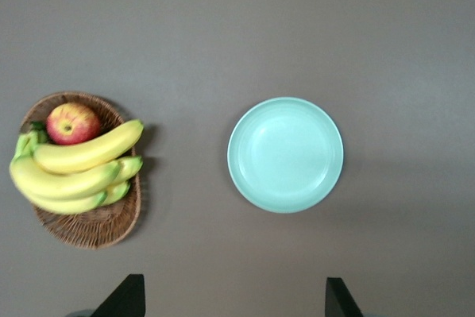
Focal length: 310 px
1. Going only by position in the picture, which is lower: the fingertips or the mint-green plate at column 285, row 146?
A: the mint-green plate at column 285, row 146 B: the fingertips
B
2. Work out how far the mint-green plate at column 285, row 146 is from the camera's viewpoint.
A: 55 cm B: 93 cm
A
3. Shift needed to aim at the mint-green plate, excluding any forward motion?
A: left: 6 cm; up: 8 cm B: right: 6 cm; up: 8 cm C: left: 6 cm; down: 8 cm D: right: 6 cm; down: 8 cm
B
